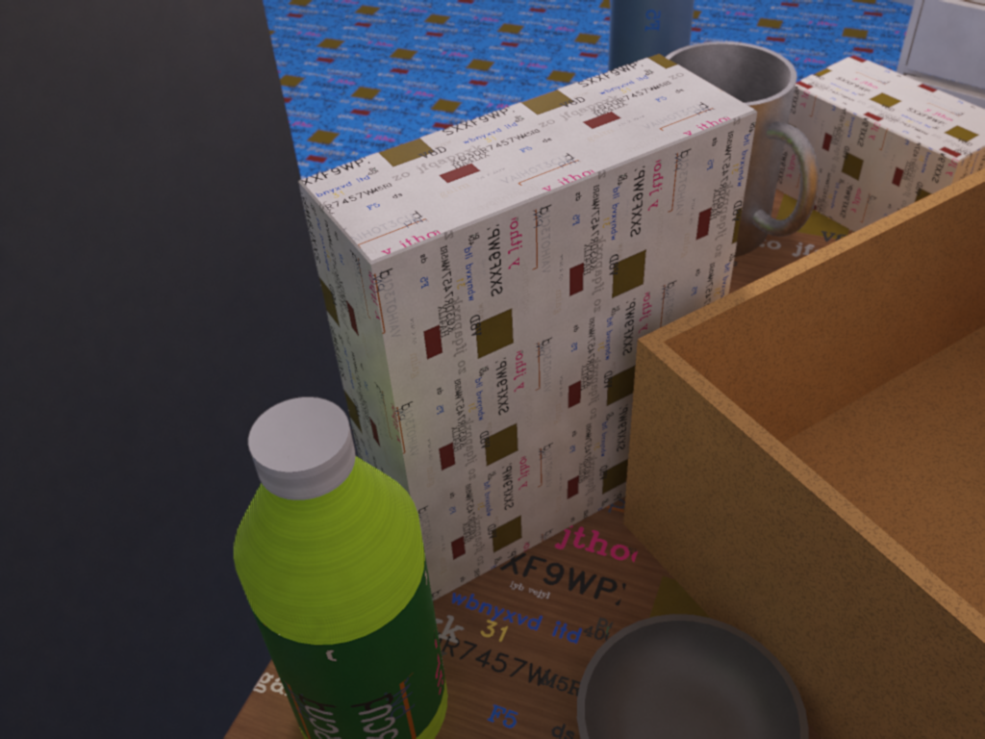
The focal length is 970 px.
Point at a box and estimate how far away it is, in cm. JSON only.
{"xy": [523, 295], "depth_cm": 35.0}
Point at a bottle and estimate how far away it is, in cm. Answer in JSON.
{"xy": [340, 581], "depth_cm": 30.0}
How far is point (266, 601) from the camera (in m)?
0.30
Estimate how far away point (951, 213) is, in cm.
44.8
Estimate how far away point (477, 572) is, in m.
0.44
